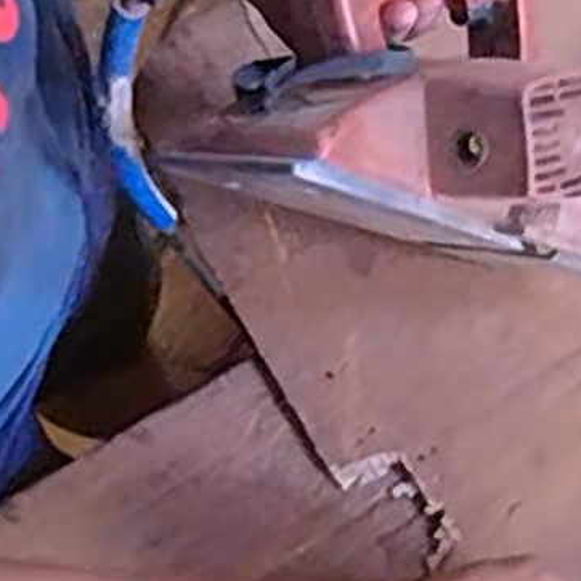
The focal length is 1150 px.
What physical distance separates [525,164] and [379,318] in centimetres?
25.0

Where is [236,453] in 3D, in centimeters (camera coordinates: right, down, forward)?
(-3.0, 9.3, 67.8)

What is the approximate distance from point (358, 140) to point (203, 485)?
307mm

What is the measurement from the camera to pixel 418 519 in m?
0.652

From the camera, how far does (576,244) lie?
534 millimetres

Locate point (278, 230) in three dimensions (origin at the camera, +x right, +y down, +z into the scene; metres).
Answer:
(-0.007, -0.037, 0.699)

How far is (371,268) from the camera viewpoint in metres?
0.690

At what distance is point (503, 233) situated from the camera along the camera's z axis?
1.685ft

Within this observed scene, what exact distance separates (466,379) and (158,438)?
0.596 ft

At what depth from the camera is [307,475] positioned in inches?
26.35

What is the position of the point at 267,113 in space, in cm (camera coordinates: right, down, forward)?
(-0.9, -7.0, 45.4)

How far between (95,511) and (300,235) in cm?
19.7

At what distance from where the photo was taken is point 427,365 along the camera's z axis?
2.205ft

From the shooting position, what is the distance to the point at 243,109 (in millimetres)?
462

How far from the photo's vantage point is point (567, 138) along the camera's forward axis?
1.510ft

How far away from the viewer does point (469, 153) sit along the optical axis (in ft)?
1.505
